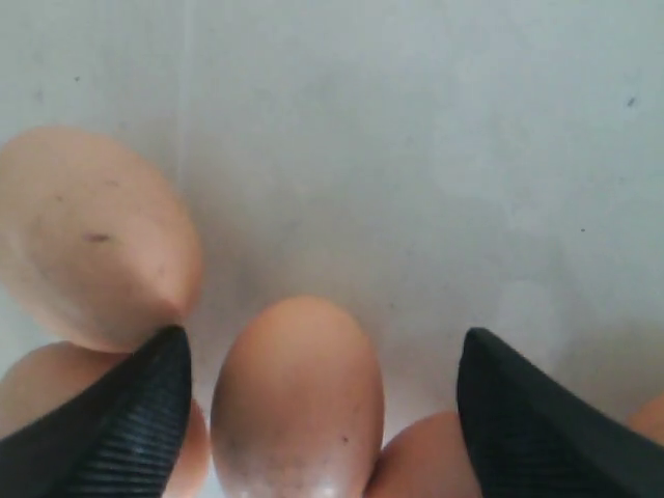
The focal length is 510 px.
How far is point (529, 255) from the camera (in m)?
0.140
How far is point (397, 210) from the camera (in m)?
0.141
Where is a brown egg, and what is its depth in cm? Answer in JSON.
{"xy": [298, 409], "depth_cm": 10.6}
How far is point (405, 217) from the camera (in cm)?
14.1
